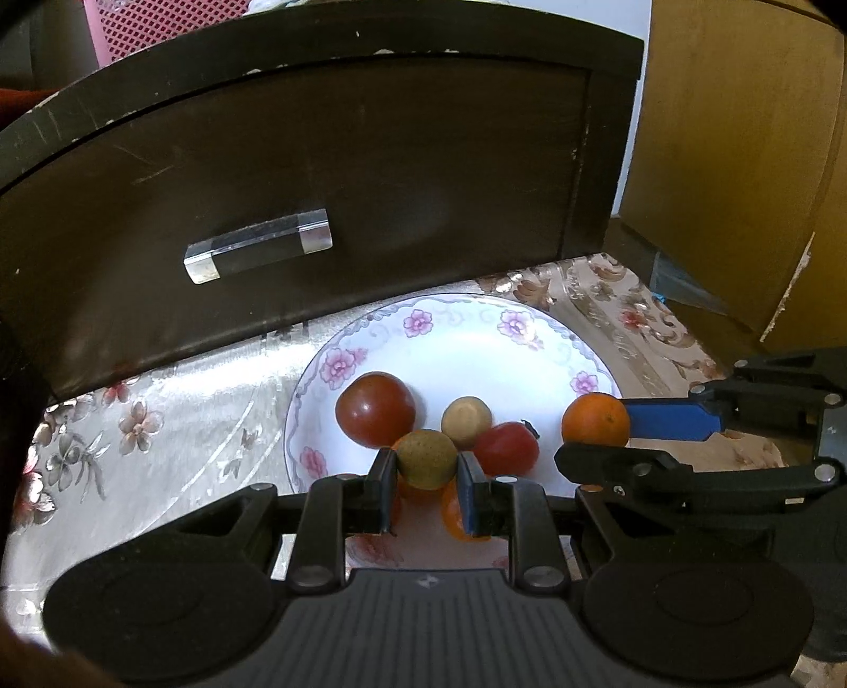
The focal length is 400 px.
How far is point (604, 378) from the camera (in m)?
0.205
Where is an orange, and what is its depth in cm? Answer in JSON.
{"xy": [595, 419], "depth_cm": 14.8}
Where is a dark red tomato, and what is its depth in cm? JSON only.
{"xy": [375, 412], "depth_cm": 18.7}
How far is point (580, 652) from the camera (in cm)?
4.1
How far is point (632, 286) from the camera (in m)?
0.305
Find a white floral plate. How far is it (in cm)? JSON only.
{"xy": [495, 350], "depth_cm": 24.7}
